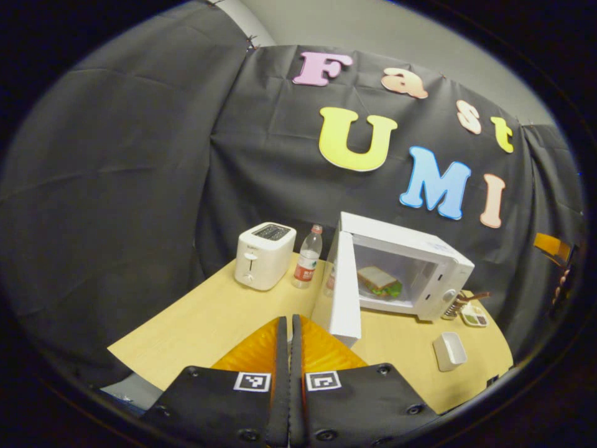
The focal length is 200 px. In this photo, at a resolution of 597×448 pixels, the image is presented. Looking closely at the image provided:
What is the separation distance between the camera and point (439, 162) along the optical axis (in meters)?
0.745

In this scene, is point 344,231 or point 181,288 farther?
point 181,288

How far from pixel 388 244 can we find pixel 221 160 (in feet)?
2.640

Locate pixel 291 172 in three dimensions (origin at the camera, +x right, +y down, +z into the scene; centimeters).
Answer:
(-2.7, -25.8, 84.1)

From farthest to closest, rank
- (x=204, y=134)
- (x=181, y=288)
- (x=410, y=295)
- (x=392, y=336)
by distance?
(x=181, y=288), (x=204, y=134), (x=410, y=295), (x=392, y=336)

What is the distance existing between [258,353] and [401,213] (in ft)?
3.033

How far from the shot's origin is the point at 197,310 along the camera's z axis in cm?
42.0

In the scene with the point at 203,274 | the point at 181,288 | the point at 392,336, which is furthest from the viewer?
the point at 203,274

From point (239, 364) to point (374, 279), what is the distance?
664 millimetres

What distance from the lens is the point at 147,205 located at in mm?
586

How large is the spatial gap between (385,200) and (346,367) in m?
0.880

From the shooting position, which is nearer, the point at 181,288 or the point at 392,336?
the point at 392,336

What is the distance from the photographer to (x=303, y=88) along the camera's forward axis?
0.772 meters

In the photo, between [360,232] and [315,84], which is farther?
[315,84]

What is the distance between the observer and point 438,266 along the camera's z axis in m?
0.483

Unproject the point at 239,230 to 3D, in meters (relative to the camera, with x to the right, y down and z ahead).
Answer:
(-0.284, 0.035, 0.933)

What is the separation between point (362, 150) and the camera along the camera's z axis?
0.821 meters

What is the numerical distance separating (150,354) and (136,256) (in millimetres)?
511

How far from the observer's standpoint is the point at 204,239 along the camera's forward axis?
97.0 cm

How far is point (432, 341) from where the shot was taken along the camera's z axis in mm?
414

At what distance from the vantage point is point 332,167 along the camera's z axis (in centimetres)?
82.5

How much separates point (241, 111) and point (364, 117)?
0.587 m

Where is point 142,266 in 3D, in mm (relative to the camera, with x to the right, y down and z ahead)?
(-639, 196, 617)
